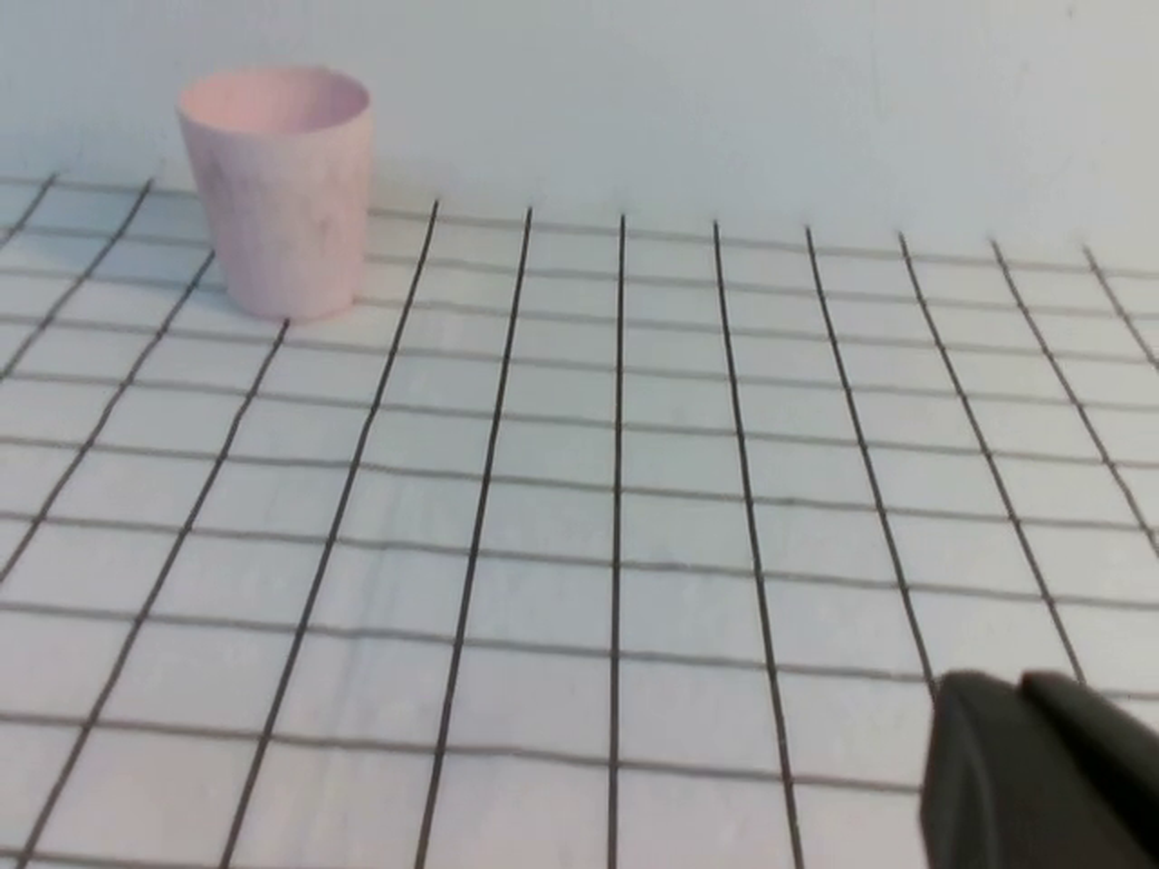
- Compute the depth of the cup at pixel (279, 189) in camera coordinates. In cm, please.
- around 41.9 centimetres
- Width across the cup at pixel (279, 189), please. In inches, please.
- around 2.5 inches
